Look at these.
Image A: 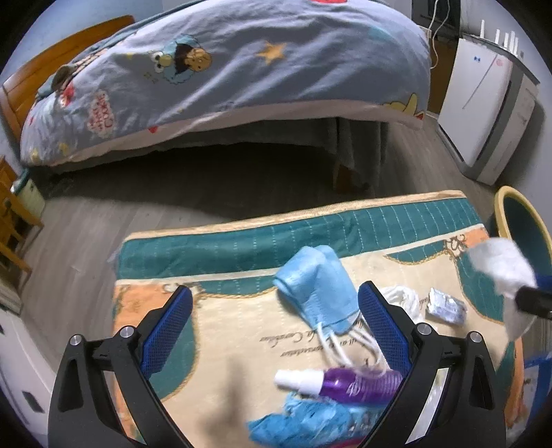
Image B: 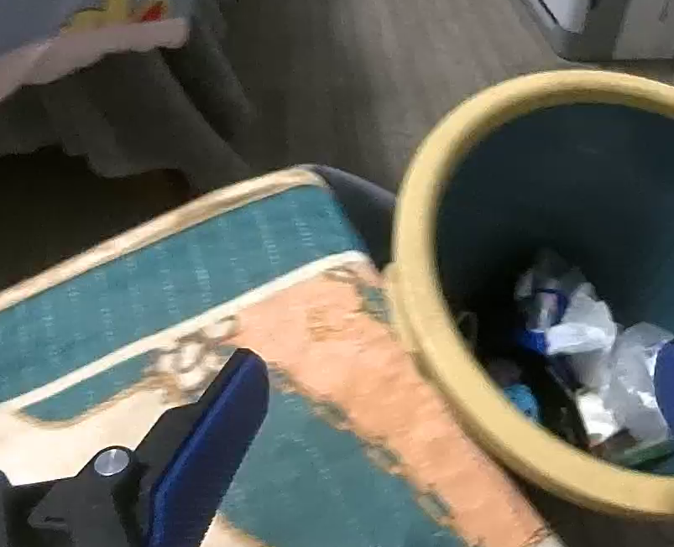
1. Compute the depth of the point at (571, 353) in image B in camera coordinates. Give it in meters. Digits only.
0.330
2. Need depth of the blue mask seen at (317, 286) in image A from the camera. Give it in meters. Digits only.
0.167
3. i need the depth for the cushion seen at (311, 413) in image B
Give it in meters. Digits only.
0.214
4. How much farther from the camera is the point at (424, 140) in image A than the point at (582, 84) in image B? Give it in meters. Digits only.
0.454
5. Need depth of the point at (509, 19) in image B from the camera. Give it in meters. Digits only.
0.760
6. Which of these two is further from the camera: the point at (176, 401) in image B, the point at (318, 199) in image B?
point at (318, 199) in image B
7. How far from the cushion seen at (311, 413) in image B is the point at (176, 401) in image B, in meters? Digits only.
0.064
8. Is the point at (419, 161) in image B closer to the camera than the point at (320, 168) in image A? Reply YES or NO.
YES
